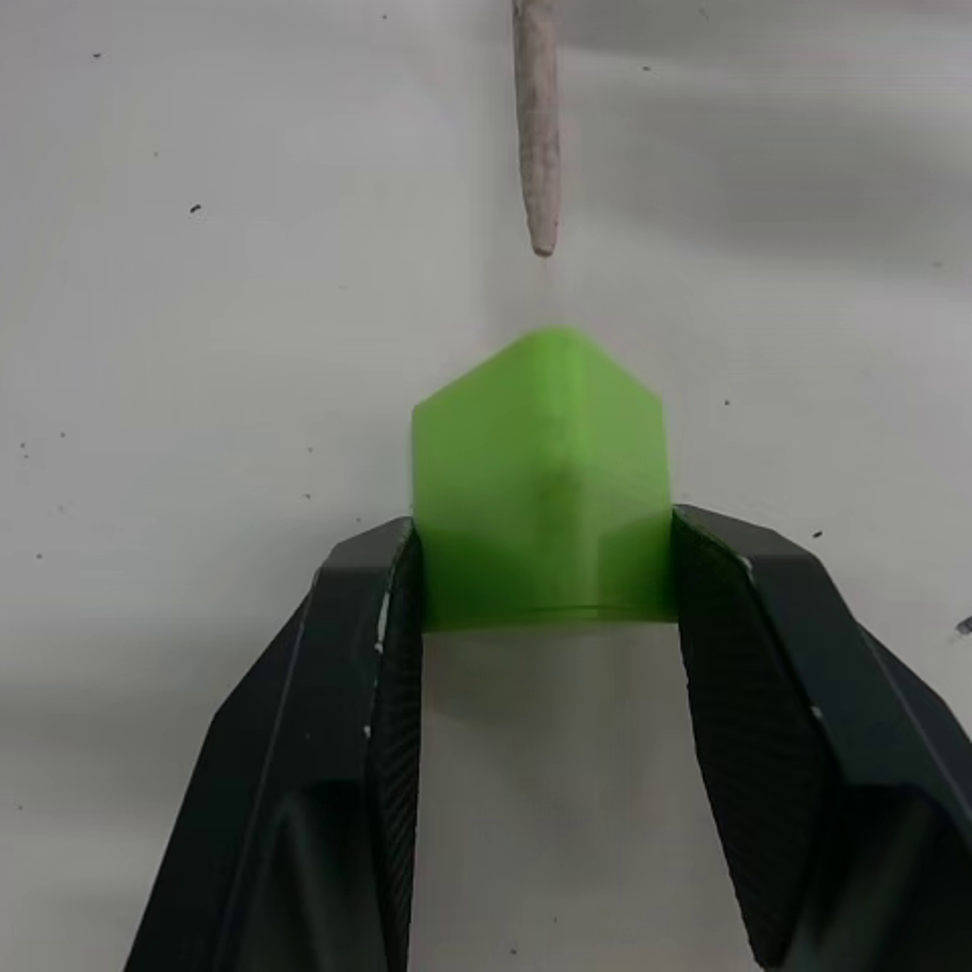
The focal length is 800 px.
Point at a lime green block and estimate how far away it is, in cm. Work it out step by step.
Position in the image: (537, 497)
Edge pixels: (535, 331), (547, 624)
Span in the image = √((547 − 535)² + (624 − 331)²) = 293 px
Actual span ≈ 3.3 cm
Distance from the camera = focal length × actual span ÷ span in the image = 800 × 3.3 ÷ 293 = 9.0 cm
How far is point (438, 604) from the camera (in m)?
0.092
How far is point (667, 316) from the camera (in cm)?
11.7
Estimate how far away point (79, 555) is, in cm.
10.1
